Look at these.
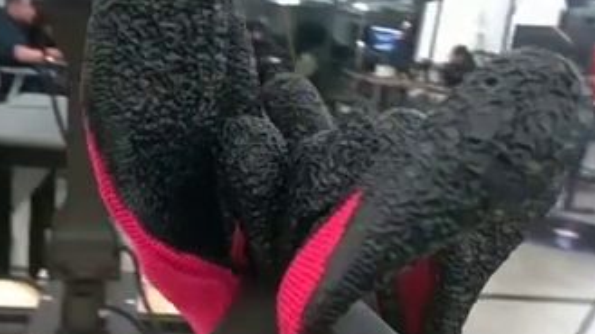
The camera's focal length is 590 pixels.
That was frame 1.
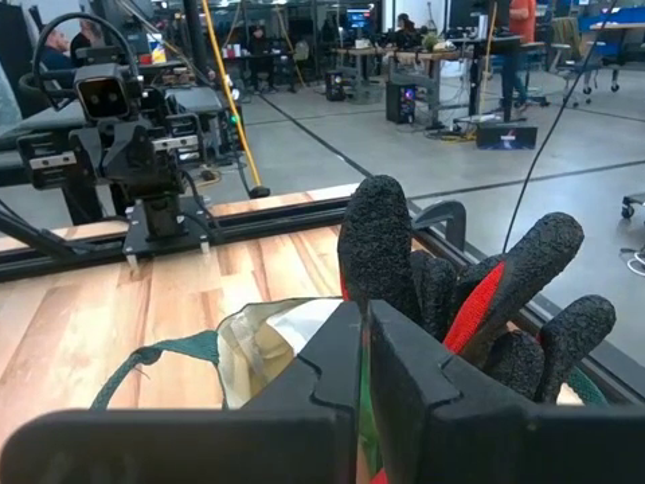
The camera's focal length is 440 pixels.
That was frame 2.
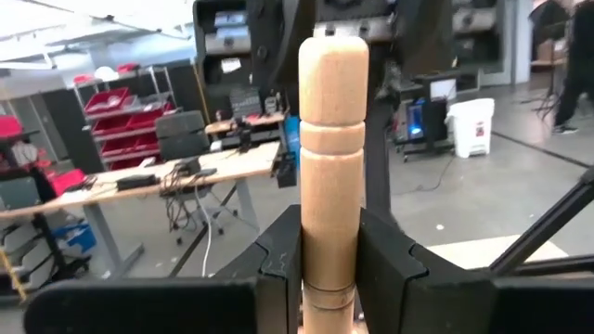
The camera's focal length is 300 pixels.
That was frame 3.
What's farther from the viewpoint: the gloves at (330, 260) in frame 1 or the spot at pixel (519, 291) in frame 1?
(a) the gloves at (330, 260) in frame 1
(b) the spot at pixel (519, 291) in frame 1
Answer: b
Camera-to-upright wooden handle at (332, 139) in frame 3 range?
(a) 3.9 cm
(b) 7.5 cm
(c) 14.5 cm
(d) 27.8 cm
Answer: b
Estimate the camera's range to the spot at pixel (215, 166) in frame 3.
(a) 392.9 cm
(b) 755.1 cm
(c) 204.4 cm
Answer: c
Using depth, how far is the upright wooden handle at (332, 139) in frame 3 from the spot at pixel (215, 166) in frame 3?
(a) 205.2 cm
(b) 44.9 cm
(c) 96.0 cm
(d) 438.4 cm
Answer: a
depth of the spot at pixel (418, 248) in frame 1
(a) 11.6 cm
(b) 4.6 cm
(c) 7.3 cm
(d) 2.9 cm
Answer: c
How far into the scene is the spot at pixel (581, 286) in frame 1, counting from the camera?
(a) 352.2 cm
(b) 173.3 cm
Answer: a
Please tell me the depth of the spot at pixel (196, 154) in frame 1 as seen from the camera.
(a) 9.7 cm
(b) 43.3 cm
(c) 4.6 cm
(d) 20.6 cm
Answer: a
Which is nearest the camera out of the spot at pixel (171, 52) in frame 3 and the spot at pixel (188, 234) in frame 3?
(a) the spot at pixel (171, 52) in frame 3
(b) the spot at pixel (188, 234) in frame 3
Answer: b
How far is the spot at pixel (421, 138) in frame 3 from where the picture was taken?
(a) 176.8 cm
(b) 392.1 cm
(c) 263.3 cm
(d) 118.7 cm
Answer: b
